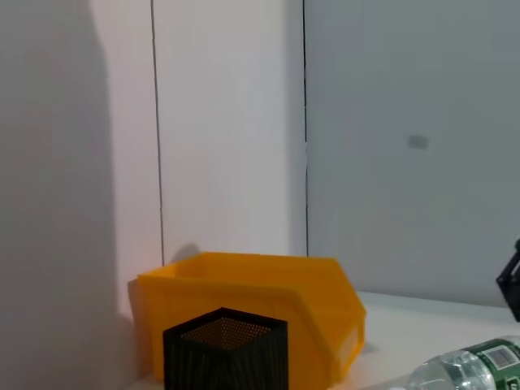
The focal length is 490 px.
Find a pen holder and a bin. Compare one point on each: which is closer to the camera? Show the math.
Pen holder: pixel (228, 350), depth ~ 34.5 cm
Bin: pixel (260, 301), depth ~ 47.4 cm
Comparison: 34.5 < 47.4
Closer: pen holder
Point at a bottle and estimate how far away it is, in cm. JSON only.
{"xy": [463, 370], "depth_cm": 43.6}
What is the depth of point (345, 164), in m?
0.887
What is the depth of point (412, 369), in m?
0.562
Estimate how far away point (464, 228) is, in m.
0.802
